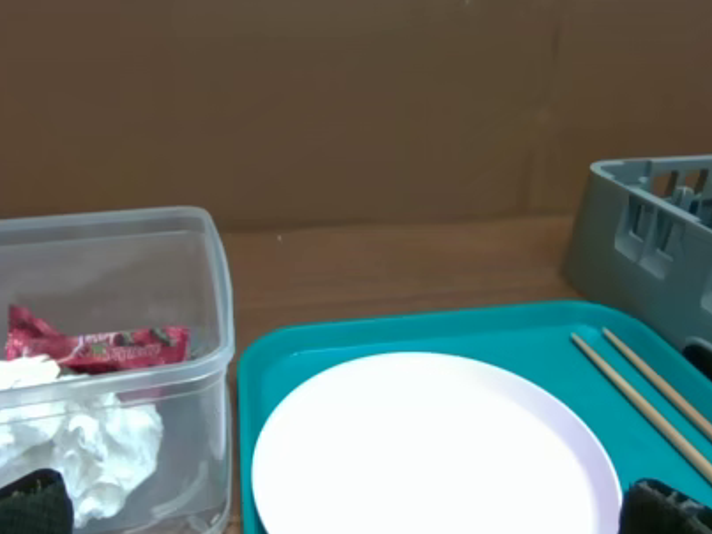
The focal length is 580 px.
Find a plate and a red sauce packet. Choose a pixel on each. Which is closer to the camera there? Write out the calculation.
Plate: pixel (439, 490), depth ≈ 30.1 cm
Red sauce packet: pixel (101, 352), depth ≈ 34.1 cm
Depths: 30.1 < 34.1
Answer: plate
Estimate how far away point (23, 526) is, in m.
0.08
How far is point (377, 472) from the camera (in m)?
0.31
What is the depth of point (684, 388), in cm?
37.6
